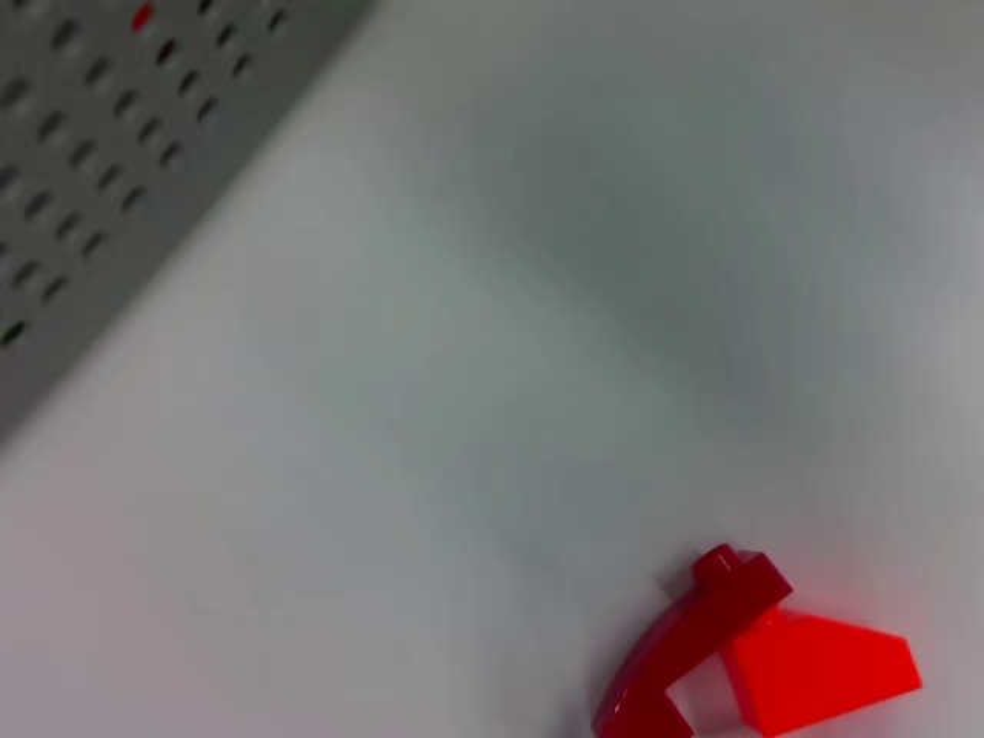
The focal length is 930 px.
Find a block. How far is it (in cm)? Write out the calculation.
Pixel: (767, 663)
Edges: (731, 687), (889, 634)
Span in the image = √((889 - 731)² + (687 - 634)²) = 167 px
Real span ≈ 3.3 cm
Depth = focal length · real span / span in the image = 930 · 3.3 / 167 = 18.4 cm
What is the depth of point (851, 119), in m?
0.20
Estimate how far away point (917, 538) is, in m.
0.19
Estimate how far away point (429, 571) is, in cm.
19.0
